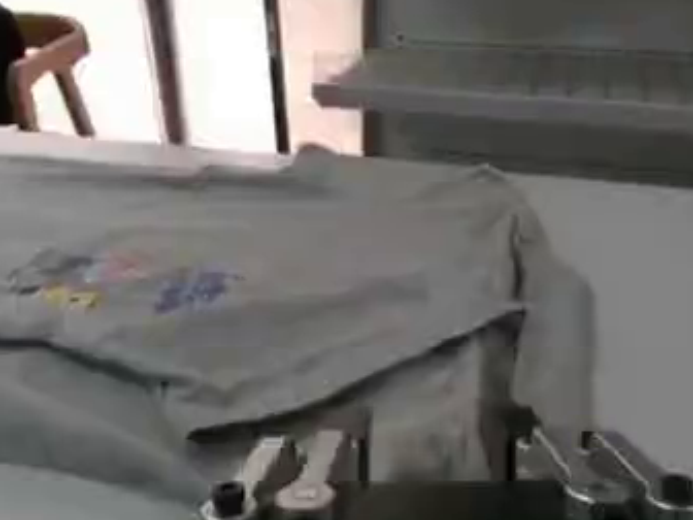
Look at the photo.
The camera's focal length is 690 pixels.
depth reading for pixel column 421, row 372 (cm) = 31.3
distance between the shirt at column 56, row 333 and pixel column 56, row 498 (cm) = 12.1
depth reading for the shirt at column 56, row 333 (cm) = 36.0
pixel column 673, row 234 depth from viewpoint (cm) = 43.9
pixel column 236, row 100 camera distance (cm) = 192.9
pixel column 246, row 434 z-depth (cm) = 28.3
